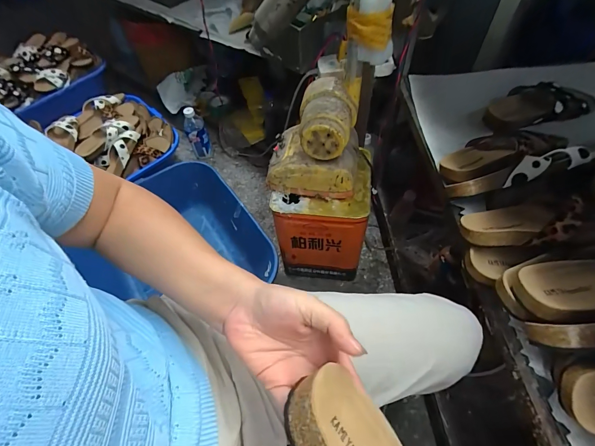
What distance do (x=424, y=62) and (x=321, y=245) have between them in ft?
2.309

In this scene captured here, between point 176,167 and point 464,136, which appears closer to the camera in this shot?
point 464,136

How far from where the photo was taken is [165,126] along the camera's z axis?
49.51 inches

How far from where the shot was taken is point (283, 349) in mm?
261

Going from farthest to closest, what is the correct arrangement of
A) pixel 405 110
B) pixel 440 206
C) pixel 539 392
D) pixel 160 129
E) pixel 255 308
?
pixel 160 129 > pixel 405 110 > pixel 440 206 > pixel 539 392 > pixel 255 308

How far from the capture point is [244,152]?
1.340 meters

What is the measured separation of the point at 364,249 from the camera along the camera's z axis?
1065 millimetres

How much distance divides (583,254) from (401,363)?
0.945 ft

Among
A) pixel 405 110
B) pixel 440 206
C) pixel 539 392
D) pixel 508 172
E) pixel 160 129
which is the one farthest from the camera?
pixel 160 129

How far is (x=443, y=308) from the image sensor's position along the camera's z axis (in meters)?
0.432

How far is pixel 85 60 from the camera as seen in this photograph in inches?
66.47

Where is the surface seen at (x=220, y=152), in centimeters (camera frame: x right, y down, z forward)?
(-35.5, -32.4, 143.5)

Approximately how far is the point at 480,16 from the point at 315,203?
29.75 inches

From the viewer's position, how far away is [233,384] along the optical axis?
1.105 feet

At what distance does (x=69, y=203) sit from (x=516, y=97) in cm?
82.2

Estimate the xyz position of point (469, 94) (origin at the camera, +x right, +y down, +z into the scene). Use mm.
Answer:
(422, -314, 762)

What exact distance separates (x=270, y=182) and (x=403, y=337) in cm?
49.4

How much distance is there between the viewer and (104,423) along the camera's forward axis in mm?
179

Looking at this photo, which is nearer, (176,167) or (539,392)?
(539,392)

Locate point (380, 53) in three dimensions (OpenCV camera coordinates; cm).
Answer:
(14.8, -30.3, 55.6)

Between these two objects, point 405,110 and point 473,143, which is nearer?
point 473,143

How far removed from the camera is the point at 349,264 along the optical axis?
91.3 centimetres

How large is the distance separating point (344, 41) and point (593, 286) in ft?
2.152
